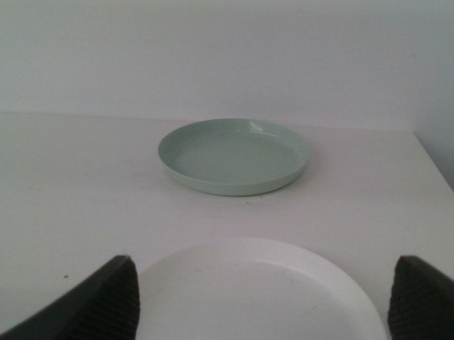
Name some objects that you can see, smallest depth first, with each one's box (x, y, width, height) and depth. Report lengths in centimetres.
1. white plate: [136, 238, 251, 102]; 34.5 cm
2. green plate: [158, 119, 152, 77]; 54.5 cm

